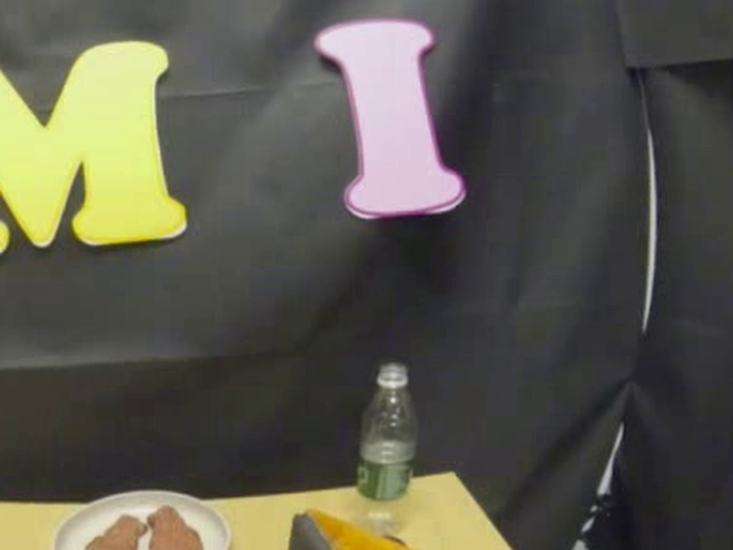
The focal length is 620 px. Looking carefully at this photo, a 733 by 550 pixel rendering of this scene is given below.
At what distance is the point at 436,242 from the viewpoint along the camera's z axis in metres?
0.881

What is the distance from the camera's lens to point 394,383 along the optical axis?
0.633m

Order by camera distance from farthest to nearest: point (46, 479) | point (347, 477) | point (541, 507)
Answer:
1. point (541, 507)
2. point (347, 477)
3. point (46, 479)

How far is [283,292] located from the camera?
823mm

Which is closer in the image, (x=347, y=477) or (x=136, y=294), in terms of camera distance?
(x=136, y=294)

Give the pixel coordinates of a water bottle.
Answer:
(383, 436)

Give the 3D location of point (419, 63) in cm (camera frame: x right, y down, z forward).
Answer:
(10.1, -34.8, 86.4)

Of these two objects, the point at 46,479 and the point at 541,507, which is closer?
the point at 46,479

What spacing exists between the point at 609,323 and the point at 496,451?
0.306 metres

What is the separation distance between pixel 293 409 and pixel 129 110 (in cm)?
52.6

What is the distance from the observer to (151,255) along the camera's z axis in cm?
77.0

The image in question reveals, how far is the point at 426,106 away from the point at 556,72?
27.3 centimetres

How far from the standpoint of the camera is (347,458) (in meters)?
0.884

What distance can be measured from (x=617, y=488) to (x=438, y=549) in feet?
1.936

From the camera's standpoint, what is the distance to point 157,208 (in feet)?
2.545

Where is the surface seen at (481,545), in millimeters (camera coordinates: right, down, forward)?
(158, 334, 629)

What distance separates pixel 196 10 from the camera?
775 mm

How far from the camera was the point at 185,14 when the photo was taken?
77.0 centimetres
